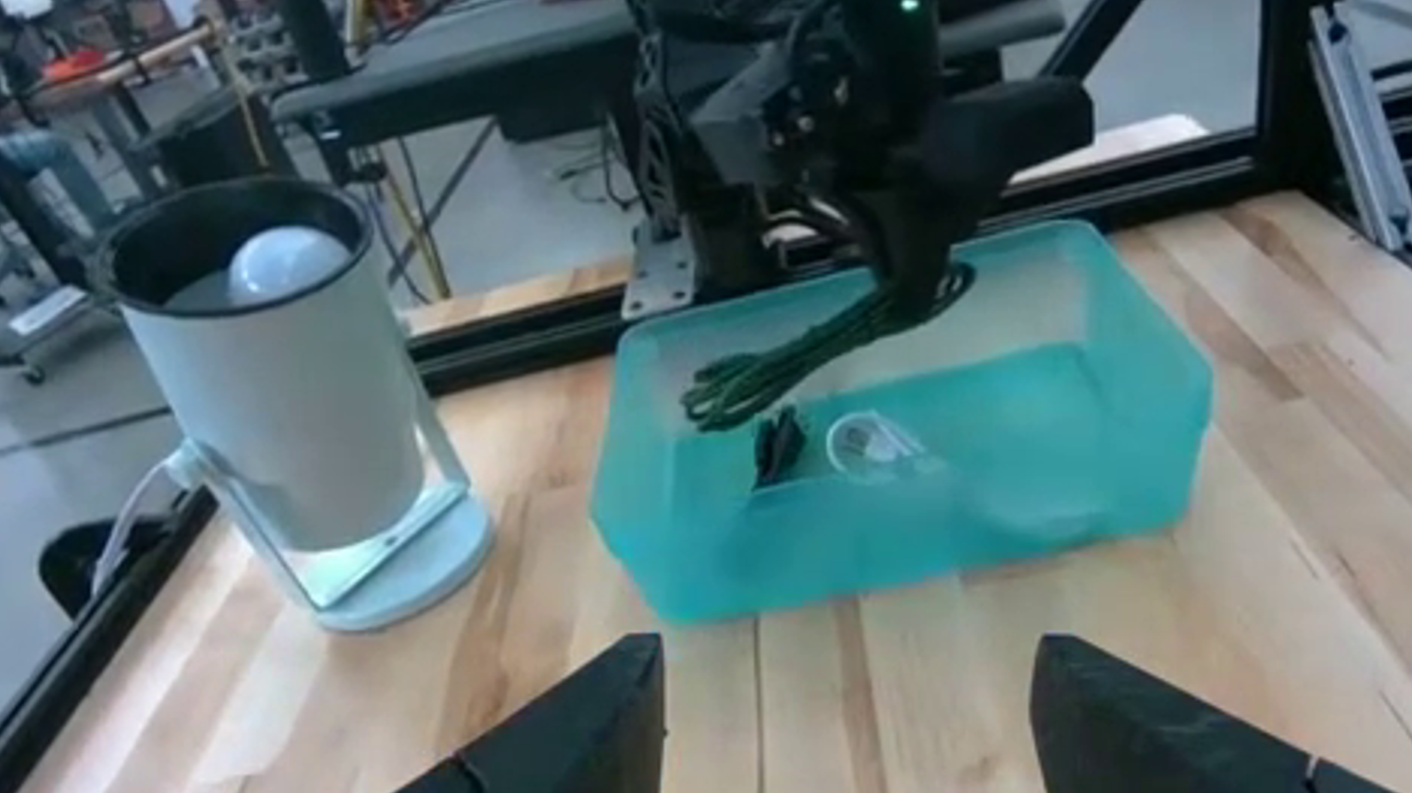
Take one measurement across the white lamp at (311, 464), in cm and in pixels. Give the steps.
True span ~ 26.9 cm
Opposite edges: (200, 188), (376, 624)
Span in pixels = sqrt((376 - 200)**2 + (624 - 188)**2) = 470 px
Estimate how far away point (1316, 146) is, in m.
0.749
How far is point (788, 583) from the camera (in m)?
0.530
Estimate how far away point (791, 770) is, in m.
0.456
